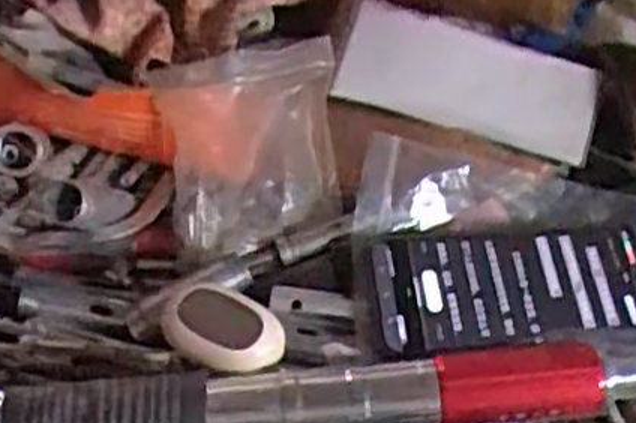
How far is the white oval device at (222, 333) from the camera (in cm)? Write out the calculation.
Edges: (162, 308), (284, 354)
Actual span: about 6.7 cm
Apparent span = sqrt((284 - 162)^2 + (354 - 308)^2) = 130 px
Focal length: about 940 px
Distance = focal length * actual span / apparent span = 940 * 6.7 / 130 = 48.4 cm
